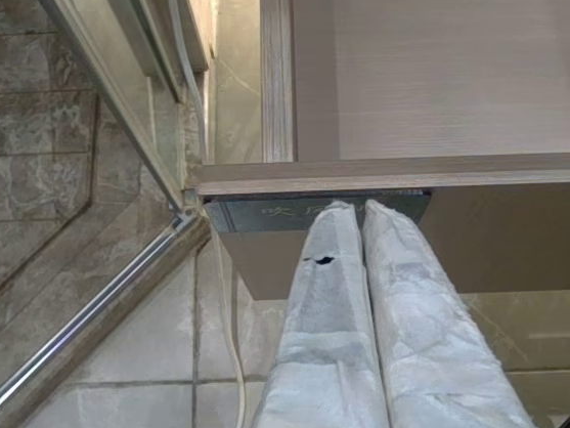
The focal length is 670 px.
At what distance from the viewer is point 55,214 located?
2.213 ft

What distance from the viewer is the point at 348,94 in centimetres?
47.0

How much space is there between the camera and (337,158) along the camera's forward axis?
455mm

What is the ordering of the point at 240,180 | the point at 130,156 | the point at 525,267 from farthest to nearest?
1. the point at 130,156
2. the point at 525,267
3. the point at 240,180

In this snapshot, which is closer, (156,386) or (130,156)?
(156,386)

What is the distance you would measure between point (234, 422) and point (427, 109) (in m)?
0.342

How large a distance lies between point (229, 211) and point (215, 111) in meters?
0.460

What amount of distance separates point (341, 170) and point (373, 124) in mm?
196

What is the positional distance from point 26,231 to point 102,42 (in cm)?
30.1

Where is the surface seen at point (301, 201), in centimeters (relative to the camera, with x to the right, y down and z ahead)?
(0.6, -0.5, 27.9)

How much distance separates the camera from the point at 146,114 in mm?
550

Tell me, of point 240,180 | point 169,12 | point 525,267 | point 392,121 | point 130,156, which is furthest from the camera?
point 130,156

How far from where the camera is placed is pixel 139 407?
62.4 centimetres

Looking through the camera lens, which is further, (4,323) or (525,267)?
(4,323)

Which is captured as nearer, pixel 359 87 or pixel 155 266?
pixel 359 87

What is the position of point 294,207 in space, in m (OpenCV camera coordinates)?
(0.003, -0.003, 0.283)

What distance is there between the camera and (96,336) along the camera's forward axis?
2.080 ft

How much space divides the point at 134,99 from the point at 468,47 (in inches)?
9.71

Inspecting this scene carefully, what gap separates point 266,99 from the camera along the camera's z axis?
0.355 m

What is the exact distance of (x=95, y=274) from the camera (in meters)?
0.641

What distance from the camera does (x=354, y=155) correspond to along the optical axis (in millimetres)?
455

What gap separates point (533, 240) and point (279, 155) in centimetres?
13.4

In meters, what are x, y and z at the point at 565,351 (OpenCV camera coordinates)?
(0.272, 0.134, 0.636)
